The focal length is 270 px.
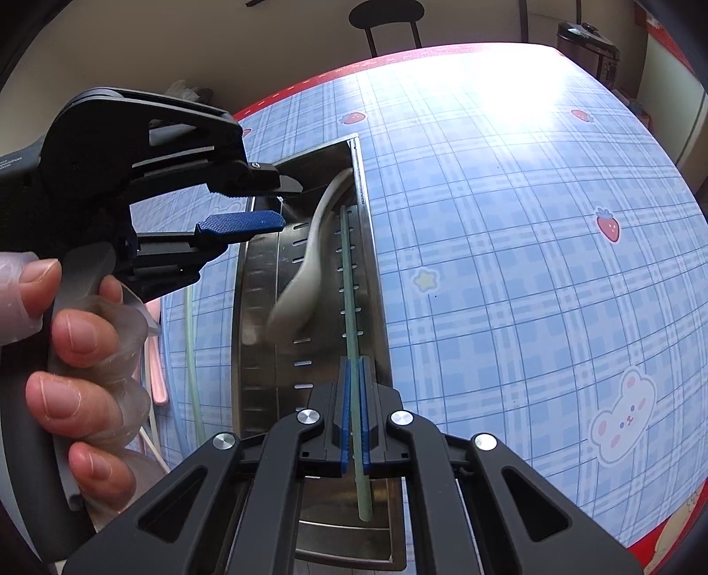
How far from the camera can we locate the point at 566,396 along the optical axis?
0.117 m

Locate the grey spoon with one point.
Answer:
[304, 270]

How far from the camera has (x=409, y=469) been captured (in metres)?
0.065

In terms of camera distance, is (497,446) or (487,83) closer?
(497,446)

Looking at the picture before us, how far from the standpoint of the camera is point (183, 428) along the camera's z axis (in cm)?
19.5

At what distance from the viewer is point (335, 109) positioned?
27.6 centimetres

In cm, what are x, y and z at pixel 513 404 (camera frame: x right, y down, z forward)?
(9.3, 6.4, 12.9)

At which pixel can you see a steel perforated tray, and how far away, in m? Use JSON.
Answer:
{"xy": [373, 264], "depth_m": 0.142}

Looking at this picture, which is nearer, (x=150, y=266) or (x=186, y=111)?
(x=186, y=111)

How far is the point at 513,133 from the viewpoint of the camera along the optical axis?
187mm

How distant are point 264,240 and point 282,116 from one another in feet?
0.754

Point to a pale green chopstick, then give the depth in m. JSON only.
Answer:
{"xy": [348, 288], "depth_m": 0.172}

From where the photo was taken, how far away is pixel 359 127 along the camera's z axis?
24.7 cm

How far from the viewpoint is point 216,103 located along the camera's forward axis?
854 mm

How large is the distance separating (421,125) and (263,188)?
0.181 meters

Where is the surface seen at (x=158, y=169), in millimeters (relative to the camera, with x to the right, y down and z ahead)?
(-83, -53, 85)

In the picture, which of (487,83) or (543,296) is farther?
(487,83)

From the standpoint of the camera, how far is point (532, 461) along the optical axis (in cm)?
11.2

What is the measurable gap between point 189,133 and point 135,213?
1.586ft

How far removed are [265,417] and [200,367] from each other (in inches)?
3.47
